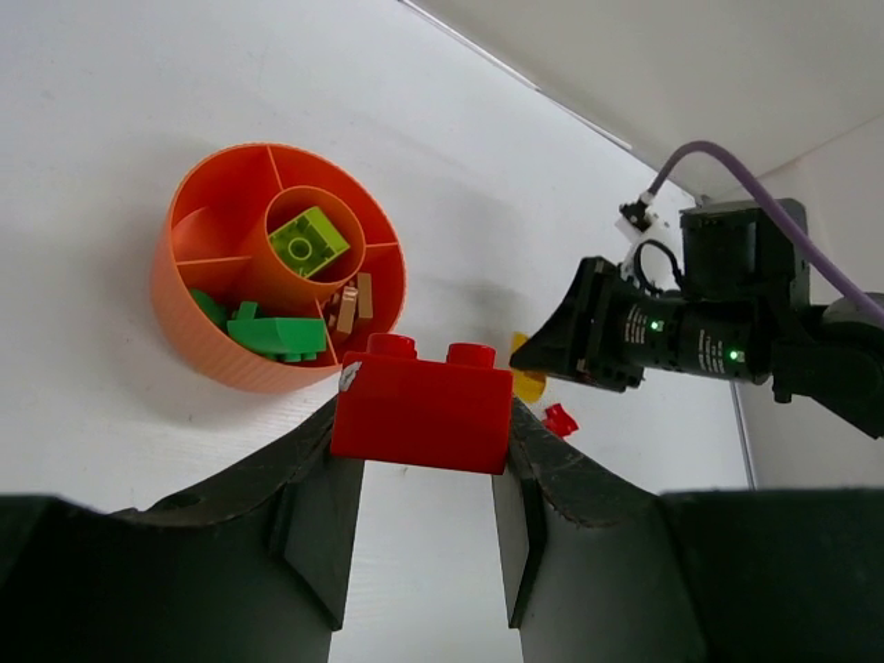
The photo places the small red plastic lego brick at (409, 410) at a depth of 10.5 centimeters.
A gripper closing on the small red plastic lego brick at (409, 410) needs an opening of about 2.0 centimeters.
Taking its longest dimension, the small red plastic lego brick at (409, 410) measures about 3.4 centimeters.
